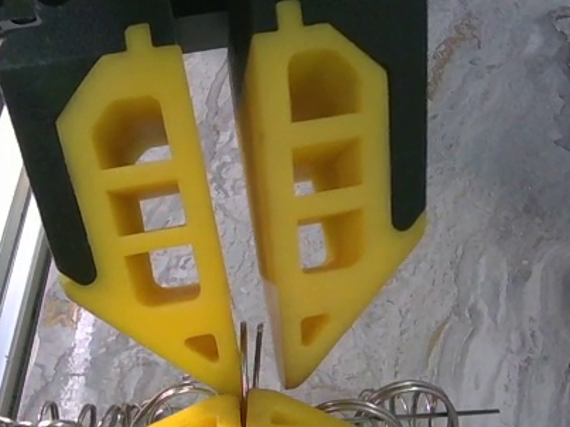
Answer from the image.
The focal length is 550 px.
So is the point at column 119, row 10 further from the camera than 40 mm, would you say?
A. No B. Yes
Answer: B
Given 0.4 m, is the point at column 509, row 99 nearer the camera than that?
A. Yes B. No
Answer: A
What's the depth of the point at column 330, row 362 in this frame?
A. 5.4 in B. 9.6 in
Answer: B
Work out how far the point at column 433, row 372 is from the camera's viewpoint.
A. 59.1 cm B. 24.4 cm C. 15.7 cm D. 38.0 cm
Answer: B
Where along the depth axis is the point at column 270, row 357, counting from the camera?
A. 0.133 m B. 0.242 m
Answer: B
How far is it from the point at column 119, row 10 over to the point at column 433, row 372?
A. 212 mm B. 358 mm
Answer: A
